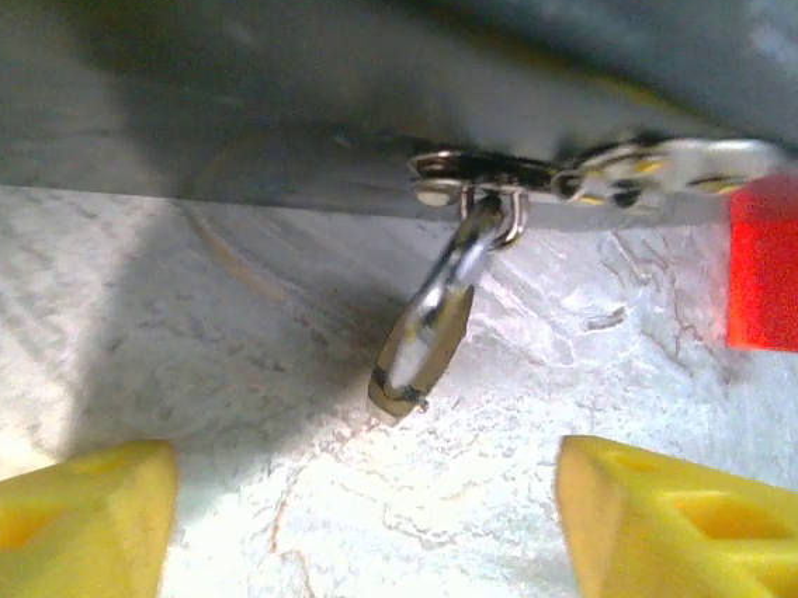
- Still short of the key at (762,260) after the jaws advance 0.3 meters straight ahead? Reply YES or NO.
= NO
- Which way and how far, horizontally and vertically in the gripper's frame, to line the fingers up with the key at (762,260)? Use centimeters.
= 17.3 to the right, 2.9 down
